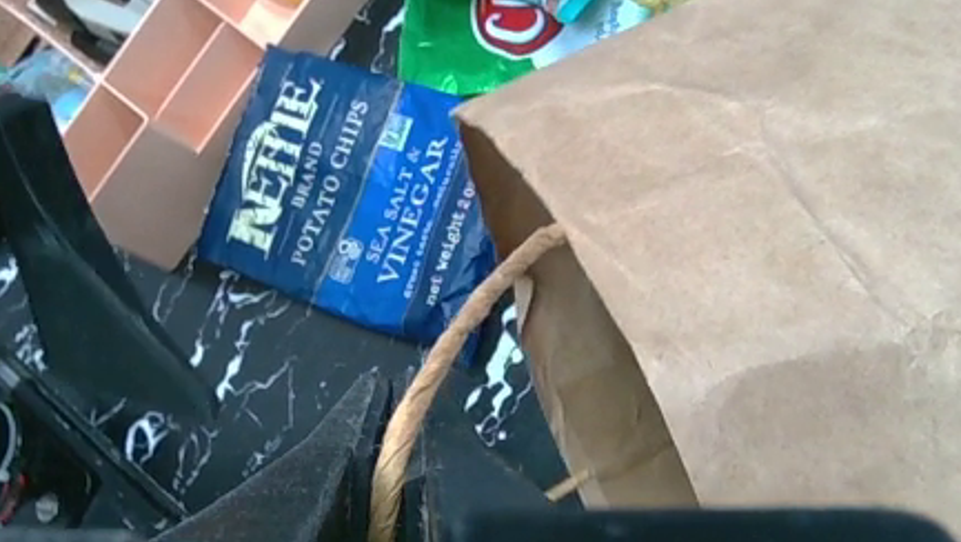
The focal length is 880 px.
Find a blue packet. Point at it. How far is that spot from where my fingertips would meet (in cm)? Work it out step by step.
Where the fingertips would meet: pixel (395, 386), depth ≈ 14.9 cm
Blue packet: pixel (345, 207), depth ≈ 52.2 cm
Ahead = object depth - fingertip depth = 52.2 - 14.9 = 37.3 cm
Right of the fingertips ≈ -5.0 cm
Down from the fingertips ≈ -6.5 cm
Distance = √(ahead² + right² + down²) = √(37.3² + (-5.0)² + (-6.5)²) = 38.2 cm
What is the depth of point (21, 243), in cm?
28.4
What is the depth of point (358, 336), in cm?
51.7
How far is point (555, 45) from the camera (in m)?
0.512
